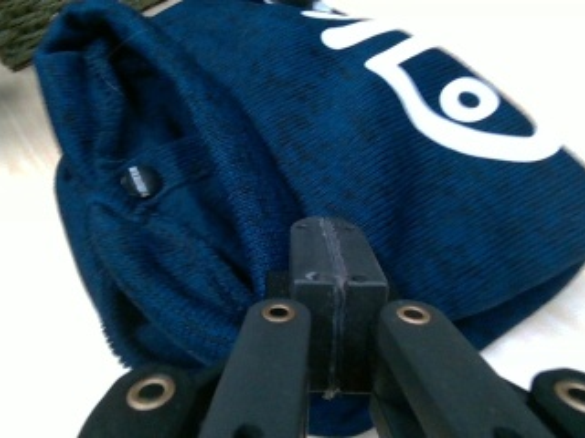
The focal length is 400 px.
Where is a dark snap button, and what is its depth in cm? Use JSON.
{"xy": [141, 179], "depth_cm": 16.3}
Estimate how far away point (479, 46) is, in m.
0.246
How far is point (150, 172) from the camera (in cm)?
16.3
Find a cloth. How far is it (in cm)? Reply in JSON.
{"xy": [329, 125], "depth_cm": 15.4}
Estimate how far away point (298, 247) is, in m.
0.093
